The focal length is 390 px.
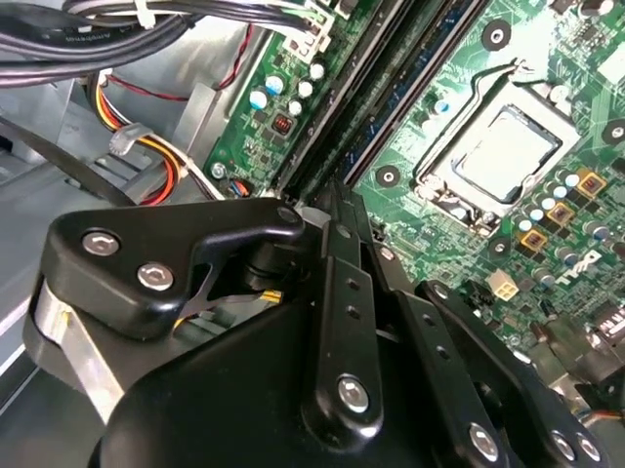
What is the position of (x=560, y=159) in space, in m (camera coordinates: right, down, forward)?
(0.116, -0.033, 0.179)

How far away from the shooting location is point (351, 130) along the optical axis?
0.178 metres

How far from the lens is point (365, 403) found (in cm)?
6.4

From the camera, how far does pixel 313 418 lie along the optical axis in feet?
0.203

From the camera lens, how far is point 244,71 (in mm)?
179

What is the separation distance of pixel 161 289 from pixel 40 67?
0.295ft

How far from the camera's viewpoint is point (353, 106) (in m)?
0.172

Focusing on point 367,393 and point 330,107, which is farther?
point 330,107

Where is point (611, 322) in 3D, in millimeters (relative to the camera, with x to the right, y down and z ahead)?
(175, 53, 223)

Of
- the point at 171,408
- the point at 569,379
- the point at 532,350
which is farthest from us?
the point at 532,350

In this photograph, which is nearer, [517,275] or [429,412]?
[429,412]

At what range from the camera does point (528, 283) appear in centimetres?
21.9

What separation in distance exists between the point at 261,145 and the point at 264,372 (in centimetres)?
13.7

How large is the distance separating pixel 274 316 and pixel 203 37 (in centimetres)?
15.2

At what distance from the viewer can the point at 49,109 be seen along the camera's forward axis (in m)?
0.139

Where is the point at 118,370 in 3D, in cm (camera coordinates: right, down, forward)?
(-3.3, 2.4, 6.5)

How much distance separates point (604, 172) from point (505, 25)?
89 mm

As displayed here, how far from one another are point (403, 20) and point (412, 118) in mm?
42

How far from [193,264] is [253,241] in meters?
0.024

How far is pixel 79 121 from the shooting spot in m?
0.169

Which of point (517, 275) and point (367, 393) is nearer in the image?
point (367, 393)

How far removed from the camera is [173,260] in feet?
0.262

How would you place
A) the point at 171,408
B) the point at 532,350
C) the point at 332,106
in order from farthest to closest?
the point at 532,350 > the point at 332,106 > the point at 171,408
